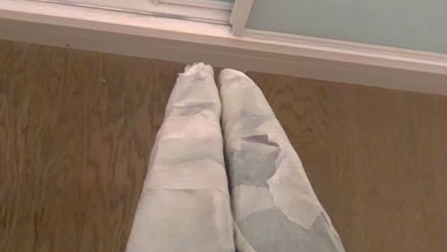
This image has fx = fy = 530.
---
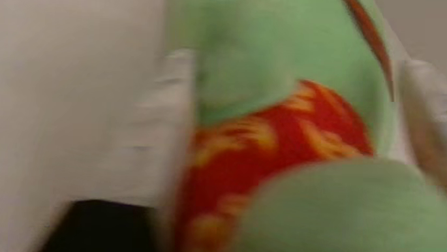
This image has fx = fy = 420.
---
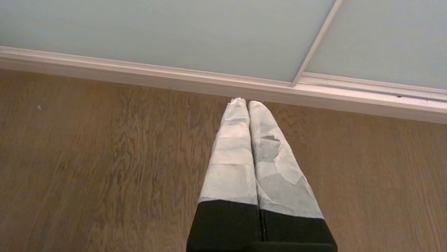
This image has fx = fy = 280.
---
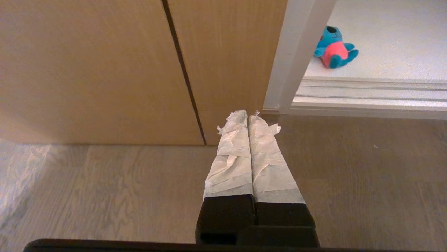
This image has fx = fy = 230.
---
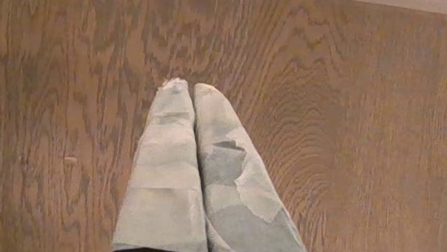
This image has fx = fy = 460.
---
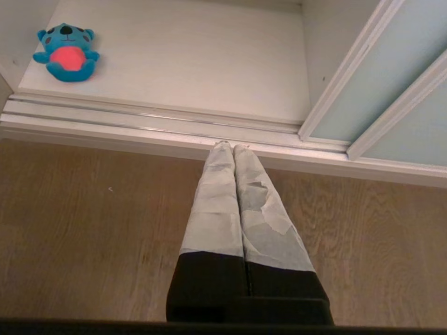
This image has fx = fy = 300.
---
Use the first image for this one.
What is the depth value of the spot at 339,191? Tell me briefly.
The depth is 755mm.
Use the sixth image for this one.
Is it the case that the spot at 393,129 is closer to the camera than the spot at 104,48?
yes
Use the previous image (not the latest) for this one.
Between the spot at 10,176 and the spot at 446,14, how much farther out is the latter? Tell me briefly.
128mm, approximately.
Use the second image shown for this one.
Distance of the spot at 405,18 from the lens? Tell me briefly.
395mm from the camera.
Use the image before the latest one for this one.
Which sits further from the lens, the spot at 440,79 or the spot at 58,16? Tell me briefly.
I'd go with the spot at 440,79.
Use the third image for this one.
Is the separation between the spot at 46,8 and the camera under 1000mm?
yes
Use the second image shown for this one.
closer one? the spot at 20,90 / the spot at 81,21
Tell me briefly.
The spot at 20,90 is nearer.
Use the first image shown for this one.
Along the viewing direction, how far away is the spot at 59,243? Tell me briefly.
About 656mm.
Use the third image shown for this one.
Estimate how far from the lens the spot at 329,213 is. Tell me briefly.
Maybe 684mm.
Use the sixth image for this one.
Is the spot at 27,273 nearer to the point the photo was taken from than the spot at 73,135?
yes
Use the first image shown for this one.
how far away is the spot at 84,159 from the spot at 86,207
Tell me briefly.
Estimated: 67mm.
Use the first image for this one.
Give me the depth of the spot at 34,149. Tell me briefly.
The camera is 697mm from the spot at 34,149.
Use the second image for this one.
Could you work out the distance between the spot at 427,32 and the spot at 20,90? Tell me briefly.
It's about 335mm.
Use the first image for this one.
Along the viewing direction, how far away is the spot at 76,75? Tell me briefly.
Estimated at 753mm.
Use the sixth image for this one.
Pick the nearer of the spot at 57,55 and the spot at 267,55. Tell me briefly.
The spot at 57,55 is nearer.
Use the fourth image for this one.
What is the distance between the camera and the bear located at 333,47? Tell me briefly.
Its depth is about 708mm.
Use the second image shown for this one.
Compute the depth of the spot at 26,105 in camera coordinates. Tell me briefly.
177mm from the camera.
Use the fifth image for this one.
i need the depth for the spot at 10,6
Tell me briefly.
Roughly 534mm.
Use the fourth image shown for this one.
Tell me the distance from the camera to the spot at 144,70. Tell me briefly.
The depth is 400mm.
